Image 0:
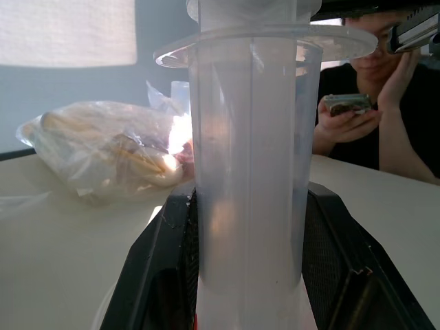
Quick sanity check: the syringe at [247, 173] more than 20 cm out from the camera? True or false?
false
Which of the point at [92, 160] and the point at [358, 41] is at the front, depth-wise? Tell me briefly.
It's the point at [358, 41].
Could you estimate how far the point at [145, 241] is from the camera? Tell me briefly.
6.7 cm.
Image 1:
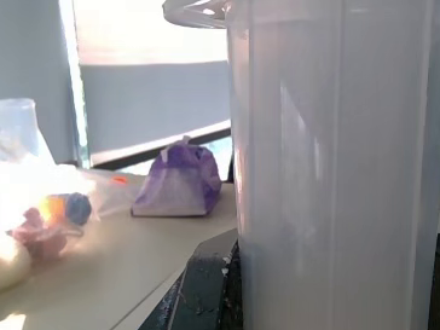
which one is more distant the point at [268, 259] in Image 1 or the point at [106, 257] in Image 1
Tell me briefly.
Looks like the point at [106, 257] in Image 1.
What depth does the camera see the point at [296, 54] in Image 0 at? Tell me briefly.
Looks like 6.8 cm.
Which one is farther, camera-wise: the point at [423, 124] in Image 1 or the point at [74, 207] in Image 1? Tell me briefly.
The point at [74, 207] in Image 1, I'd say.
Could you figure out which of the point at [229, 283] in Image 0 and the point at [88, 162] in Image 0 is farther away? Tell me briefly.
The point at [88, 162] in Image 0, I'd say.
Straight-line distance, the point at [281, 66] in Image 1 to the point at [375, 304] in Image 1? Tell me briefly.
I'd say 3.9 cm.
